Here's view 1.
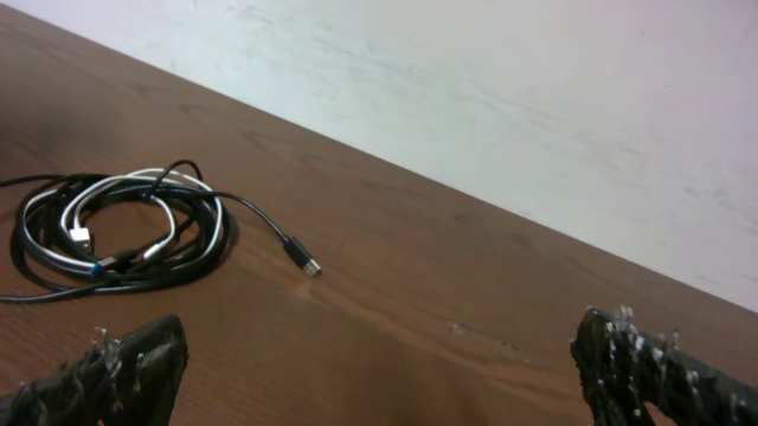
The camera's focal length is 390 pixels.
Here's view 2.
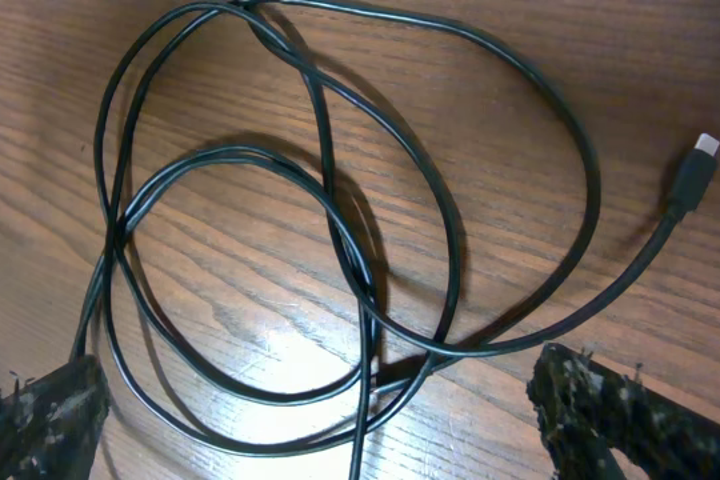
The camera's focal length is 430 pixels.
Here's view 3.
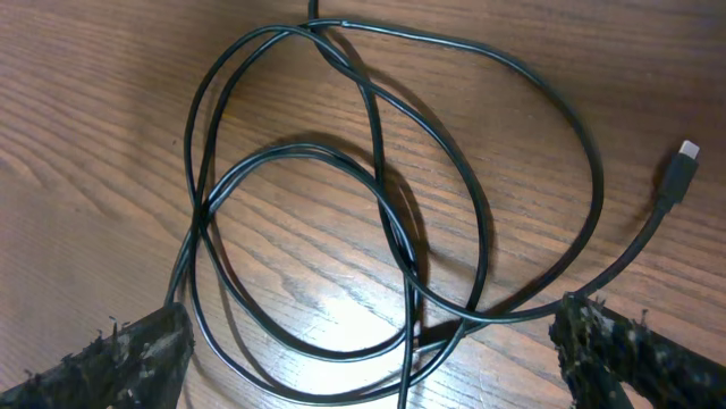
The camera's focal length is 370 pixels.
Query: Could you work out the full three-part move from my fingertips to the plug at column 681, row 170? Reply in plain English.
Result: Should be 14.1 cm to the right, 1.7 cm up and 8.1 cm forward.
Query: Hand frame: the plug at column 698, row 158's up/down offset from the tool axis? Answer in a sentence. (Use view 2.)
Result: I'd say 3.3 cm up.
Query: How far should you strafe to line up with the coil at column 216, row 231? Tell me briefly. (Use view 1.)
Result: 14.3 cm to the left.
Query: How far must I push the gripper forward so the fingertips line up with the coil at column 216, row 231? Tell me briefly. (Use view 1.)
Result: 23.0 cm.
